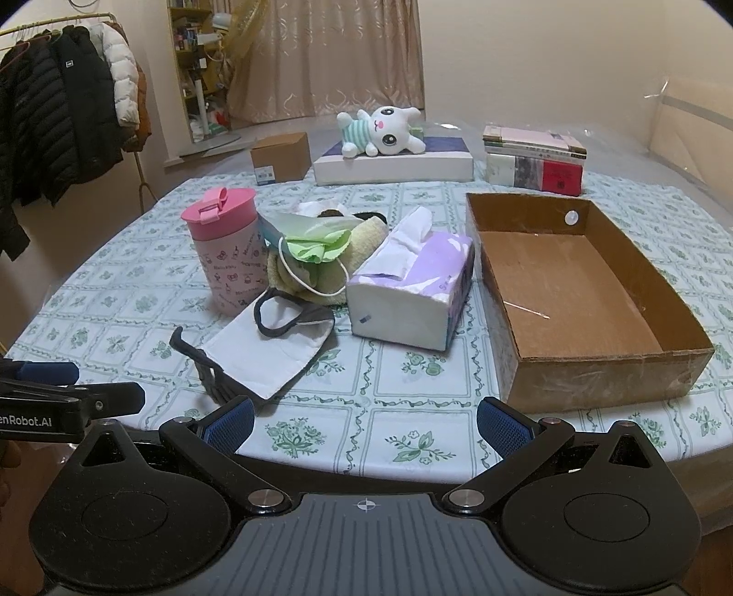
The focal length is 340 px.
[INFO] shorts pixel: shorts not found
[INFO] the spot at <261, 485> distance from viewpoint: 6.0 centimeters
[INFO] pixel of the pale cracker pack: not in frame
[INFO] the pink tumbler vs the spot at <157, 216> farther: the spot at <157, 216>
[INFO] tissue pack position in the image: <412, 284>
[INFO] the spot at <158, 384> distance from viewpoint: 32.0 centimeters
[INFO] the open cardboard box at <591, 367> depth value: 21.3 centimeters
